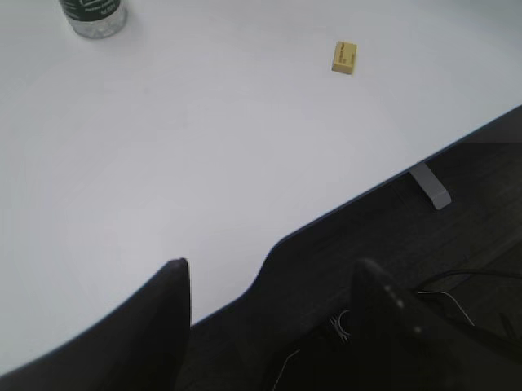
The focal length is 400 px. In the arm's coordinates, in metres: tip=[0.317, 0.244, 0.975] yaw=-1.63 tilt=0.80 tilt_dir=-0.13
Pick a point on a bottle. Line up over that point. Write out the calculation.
Bottle: pixel (96, 19)
Going straight down, the gripper lands at: (234, 356)
Gap right in the picture ~ -0.152 m
Gap up in the picture ~ 0.287 m
Picture right, in the arm's axes = (cos(yaw), sin(yaw)) = (cos(-1.63), sin(-1.63)) = (-0.059, -0.998)
Picture up, in the arm's axes = (-sin(yaw), cos(yaw)) = (0.998, -0.059)
Move = gap right * picture right + gap up * picture up = -0.152 * (-0.059, -0.998) + 0.287 * (0.998, -0.059) = (0.295, 0.135) m
Target = tip + move = (0.317, 0.244) + (0.295, 0.135) = (0.612, 0.379) m
Length of the move = sqrt(0.295**2 + 0.135**2) = 0.324 m
Already lined up (within 0.02 m)? 0.324 >= 0.02, so no
